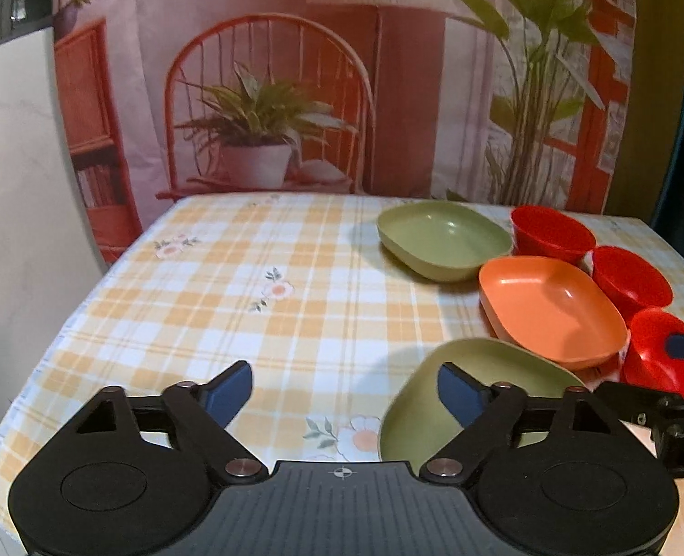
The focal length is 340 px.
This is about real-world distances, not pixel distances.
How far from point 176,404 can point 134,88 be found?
2.363ft

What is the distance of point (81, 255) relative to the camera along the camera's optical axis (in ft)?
2.71

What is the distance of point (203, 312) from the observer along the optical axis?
1.030ft

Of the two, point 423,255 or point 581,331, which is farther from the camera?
point 423,255

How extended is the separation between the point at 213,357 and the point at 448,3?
0.60 meters

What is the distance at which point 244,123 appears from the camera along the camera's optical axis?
57.1 centimetres

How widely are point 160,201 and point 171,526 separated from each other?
0.78 m

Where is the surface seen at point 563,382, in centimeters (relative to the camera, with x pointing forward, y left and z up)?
(20.8, -16.5, -7.7)

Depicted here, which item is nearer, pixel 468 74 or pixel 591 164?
pixel 468 74

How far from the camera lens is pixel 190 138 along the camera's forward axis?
59.4cm

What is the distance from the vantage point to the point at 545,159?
0.54 m

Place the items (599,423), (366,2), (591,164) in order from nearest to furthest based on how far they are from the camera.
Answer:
1. (599,423)
2. (366,2)
3. (591,164)

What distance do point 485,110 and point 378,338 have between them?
0.47 meters

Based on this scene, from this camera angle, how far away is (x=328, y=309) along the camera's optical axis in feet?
1.05

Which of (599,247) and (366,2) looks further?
(366,2)

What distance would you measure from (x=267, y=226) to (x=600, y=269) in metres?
0.43

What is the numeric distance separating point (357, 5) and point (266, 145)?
1.002 feet

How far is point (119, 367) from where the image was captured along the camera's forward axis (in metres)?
0.25

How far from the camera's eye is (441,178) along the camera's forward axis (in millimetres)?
604

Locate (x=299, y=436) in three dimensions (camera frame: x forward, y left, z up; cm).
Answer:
(21.4, 2.9, -10.7)

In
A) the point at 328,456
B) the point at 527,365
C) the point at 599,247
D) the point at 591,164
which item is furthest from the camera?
the point at 591,164

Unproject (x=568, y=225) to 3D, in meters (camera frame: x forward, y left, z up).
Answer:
(0.382, -0.302, 0.072)

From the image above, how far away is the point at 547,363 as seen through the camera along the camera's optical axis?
0.712 feet
